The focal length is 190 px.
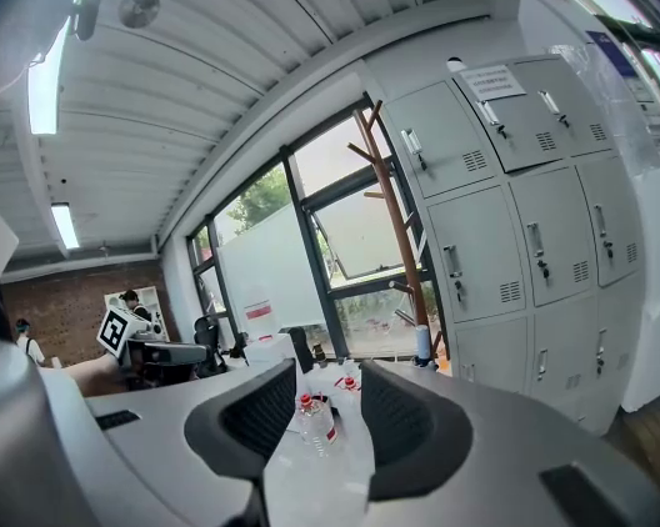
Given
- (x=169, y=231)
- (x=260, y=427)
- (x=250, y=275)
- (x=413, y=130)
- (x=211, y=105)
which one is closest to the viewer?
(x=260, y=427)

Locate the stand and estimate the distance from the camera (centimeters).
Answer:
(398, 214), 50.7 centimeters

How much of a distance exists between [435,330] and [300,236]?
149.7 cm

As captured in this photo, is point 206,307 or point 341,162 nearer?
point 341,162

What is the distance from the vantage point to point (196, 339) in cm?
191.2

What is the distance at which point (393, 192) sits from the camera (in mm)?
508

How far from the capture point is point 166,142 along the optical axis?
1.424 metres

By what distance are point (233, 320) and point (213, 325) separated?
34.6 centimetres

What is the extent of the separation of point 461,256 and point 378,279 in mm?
969

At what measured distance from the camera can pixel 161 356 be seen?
0.718 ft

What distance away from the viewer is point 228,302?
2.553m

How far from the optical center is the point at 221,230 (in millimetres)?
2634

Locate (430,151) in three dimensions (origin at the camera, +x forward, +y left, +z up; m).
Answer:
(0.582, -0.364, 0.405)

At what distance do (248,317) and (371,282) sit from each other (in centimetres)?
105.6

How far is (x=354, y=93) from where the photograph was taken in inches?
51.84

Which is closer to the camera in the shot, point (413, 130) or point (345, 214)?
point (413, 130)

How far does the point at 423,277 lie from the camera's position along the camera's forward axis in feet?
4.271

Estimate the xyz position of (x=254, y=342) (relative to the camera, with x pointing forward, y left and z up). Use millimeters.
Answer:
(1452, 636, -669)
